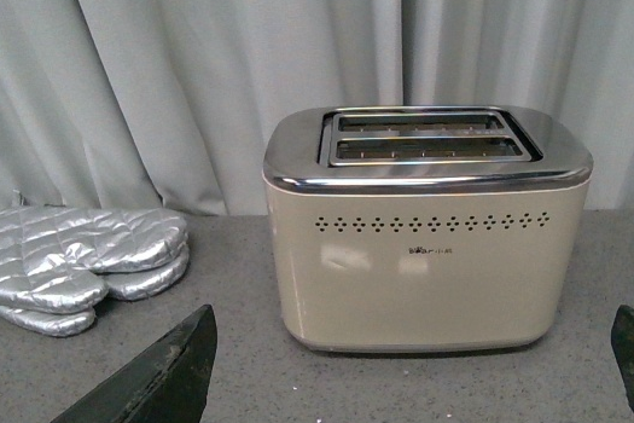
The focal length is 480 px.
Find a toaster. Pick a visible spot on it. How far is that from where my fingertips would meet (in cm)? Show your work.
Where the fingertips would meet: at (403, 317), depth ~ 10.0 cm
Toaster: at (425, 221), depth ~ 34.4 cm
Forward = object depth - fingertip depth = 34.4 - 10.0 = 24.4 cm
Right of the fingertips ~ 3.5 cm
Down from the fingertips ~ -1.4 cm
Total distance = sqrt(forward**2 + right**2 + down**2) = sqrt(24.4**2 + 3.5**2 + (-1.4)**2) = 24.7 cm
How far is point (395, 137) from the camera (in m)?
0.38
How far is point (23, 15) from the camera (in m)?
0.49
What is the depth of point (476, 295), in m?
0.39
